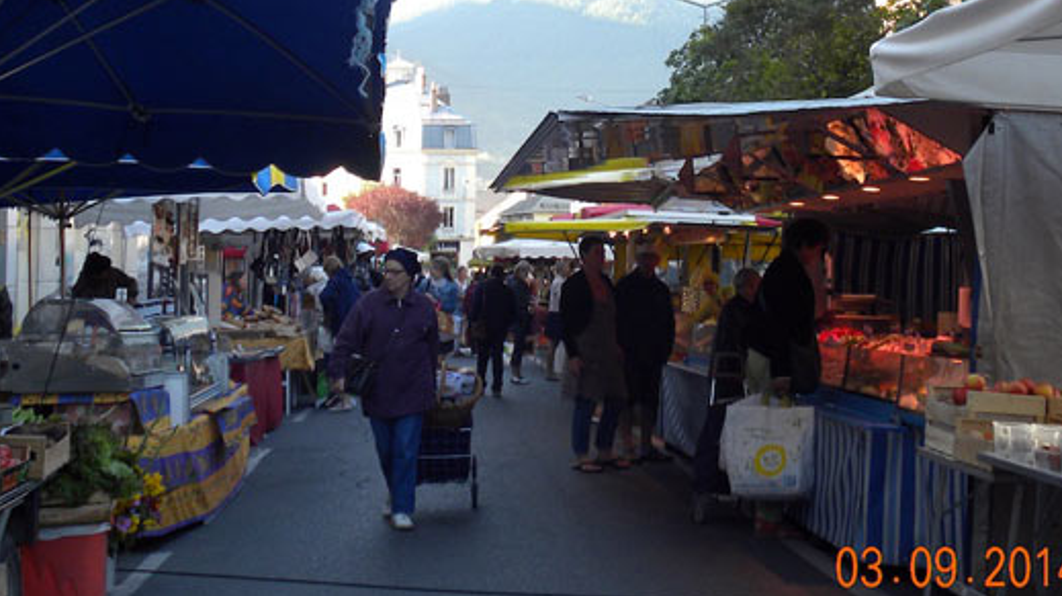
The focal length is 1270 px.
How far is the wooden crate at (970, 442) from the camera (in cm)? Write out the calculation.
Endpoints: (973, 418), (974, 465)
Actual size ≈ 22.7 cm
Size in pixels = √((974 − 973)² + (465 − 418)²) = 47 px
Distance from the camera = focal length × actual size / size in pixels = 1270 × 22.7 / 47 = 613.4 cm
